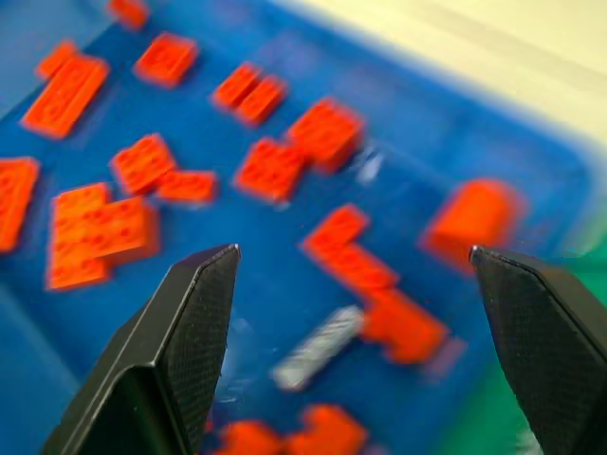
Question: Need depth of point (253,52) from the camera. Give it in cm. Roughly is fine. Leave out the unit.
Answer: 24

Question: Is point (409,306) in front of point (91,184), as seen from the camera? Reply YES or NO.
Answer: YES

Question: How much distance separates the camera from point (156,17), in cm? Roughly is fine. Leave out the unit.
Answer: 27

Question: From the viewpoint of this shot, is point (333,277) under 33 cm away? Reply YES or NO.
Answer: YES

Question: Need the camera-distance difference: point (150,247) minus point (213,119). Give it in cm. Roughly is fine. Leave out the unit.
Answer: -3

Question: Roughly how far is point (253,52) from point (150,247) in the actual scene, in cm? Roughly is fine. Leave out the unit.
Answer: 14

